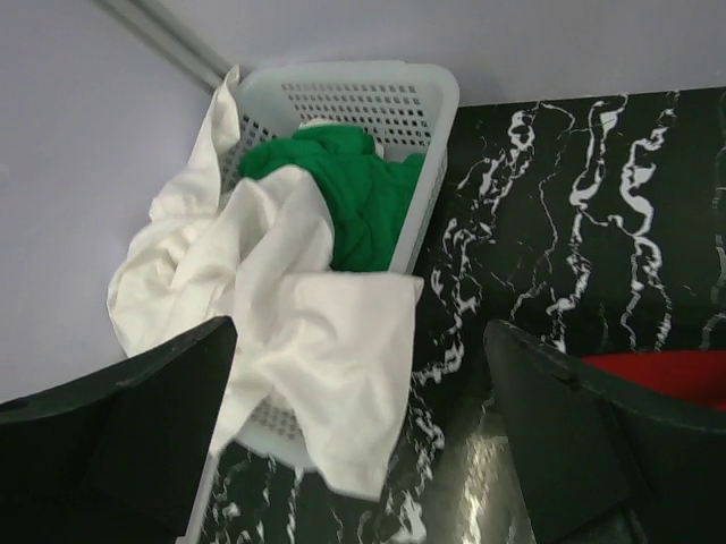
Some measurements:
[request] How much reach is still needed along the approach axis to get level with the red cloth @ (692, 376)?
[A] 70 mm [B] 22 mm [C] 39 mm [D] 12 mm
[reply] A
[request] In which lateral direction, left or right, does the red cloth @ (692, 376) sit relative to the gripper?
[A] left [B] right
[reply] B
